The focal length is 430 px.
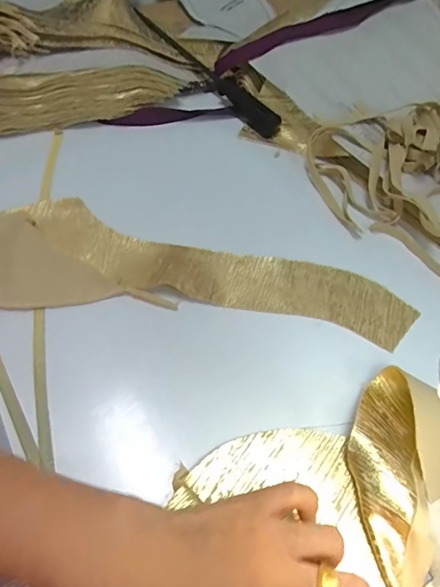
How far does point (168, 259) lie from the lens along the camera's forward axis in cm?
37.0

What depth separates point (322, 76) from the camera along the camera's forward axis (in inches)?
18.58

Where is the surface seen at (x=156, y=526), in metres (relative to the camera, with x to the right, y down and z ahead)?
(-0.033, 0.120, 0.224)

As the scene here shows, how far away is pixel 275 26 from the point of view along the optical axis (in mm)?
504

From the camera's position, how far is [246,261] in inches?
15.10

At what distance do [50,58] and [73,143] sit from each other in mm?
87

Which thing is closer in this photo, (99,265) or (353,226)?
(99,265)

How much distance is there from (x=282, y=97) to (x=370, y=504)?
40.2 centimetres

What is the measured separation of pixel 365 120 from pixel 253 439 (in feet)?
1.11

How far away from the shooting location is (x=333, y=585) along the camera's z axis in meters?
0.21

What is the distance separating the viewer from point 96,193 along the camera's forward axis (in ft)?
1.63

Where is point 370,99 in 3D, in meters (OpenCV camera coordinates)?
(0.168, -0.216, 0.479)

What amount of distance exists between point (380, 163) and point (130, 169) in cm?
26.7

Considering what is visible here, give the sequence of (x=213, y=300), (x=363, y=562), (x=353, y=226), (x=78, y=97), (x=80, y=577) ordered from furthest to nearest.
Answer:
(x=78, y=97) → (x=353, y=226) → (x=213, y=300) → (x=363, y=562) → (x=80, y=577)

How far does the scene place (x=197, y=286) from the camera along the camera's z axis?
35.8 cm

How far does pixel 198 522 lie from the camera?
23.1cm

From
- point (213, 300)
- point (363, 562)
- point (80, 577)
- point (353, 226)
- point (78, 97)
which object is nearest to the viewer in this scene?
point (80, 577)

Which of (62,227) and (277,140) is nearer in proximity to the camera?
(62,227)

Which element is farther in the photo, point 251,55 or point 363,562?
point 251,55

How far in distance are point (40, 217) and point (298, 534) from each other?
0.32 m

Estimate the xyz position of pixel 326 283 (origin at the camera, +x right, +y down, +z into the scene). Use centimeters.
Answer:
(9.2, -0.9, 37.3)

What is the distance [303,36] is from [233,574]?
0.51m

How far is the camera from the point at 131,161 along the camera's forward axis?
0.48m
